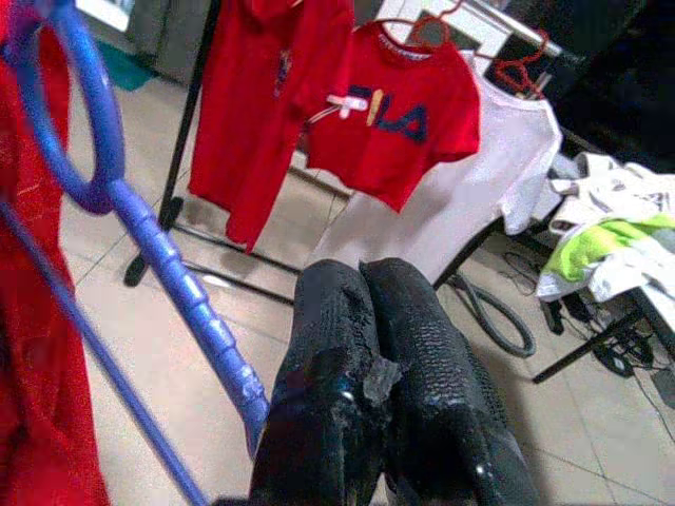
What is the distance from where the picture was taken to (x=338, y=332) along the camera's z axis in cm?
6.5

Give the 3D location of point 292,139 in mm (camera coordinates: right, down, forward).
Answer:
(-94, -232, 892)

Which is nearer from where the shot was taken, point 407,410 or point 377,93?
point 407,410

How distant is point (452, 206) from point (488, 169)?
0.12m

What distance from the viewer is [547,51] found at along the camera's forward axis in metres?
0.85

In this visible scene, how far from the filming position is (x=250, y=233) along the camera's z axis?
40.73 inches

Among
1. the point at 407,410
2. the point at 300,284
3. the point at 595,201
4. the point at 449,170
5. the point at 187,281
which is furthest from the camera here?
the point at 449,170

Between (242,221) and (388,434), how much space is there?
0.98m

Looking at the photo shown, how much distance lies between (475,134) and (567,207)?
0.739 feet

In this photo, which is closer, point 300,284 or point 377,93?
point 300,284

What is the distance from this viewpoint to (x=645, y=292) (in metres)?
0.62

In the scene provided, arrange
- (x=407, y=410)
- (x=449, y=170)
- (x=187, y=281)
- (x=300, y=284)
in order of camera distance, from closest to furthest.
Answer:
(x=407, y=410)
(x=300, y=284)
(x=187, y=281)
(x=449, y=170)

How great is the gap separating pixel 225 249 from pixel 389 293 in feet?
3.97

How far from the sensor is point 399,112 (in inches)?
35.79

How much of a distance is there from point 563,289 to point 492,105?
0.44m

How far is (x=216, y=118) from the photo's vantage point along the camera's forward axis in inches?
39.90

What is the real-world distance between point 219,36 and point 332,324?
1005 mm

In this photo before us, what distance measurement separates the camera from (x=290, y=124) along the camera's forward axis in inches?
34.26

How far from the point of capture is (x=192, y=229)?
1.22m

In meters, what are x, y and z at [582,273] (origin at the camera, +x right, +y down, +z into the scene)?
(0.396, 0.039, 0.676)

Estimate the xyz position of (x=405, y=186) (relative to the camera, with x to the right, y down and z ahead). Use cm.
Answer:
(15.0, -13.9, 92.9)

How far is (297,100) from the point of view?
82.4cm

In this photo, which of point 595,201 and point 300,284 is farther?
point 595,201
